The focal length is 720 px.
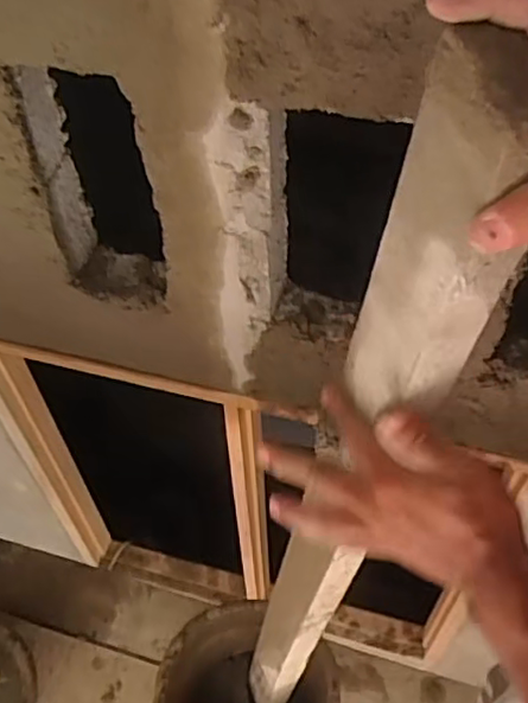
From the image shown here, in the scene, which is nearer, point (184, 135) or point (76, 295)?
point (184, 135)

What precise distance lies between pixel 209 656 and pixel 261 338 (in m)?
0.486

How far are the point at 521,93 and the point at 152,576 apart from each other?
2.355 metres

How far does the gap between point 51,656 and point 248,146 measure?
0.904 meters

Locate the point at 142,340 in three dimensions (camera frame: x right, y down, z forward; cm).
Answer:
(-21.1, -1.9, 126.8)

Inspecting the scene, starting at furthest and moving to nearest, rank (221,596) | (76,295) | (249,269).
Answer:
(221,596)
(76,295)
(249,269)

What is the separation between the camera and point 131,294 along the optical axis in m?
1.204

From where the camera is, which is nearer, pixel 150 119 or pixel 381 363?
pixel 381 363

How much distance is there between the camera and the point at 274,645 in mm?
852

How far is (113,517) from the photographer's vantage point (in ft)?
9.134

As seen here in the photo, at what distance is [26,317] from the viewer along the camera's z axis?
1328 mm

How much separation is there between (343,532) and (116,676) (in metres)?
0.913

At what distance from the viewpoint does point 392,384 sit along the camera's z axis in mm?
412

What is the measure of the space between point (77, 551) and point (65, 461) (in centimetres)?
54.8

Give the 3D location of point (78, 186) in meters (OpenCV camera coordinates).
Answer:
(-0.293, -0.262, 1.150)

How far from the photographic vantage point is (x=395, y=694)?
1.171 metres

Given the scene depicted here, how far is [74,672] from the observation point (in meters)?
1.214

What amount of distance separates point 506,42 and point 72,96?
0.887m

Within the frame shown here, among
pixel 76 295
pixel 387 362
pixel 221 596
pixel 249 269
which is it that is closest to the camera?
pixel 387 362

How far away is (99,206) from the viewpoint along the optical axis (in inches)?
47.39

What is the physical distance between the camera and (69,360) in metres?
1.419

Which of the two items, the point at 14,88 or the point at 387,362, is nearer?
the point at 387,362

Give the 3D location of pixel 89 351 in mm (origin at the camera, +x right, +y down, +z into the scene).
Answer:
(-326, 0, 1363)
